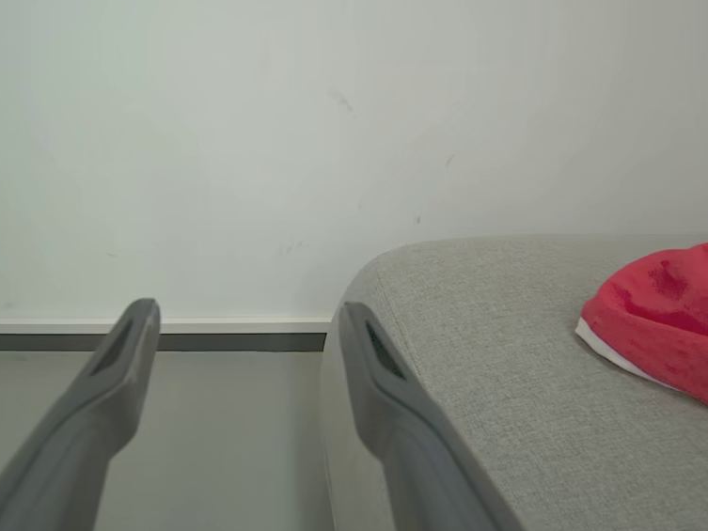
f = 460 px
Looking through the camera, point column 269, row 275 is about 0.749m away.
Looking through the camera, the seat at column 502, row 399 is about 0.296m away.
Looking through the camera, point column 639, row 503 is about 0.234m away.
Looking through the camera, point column 282, row 328 is about 0.793m away.
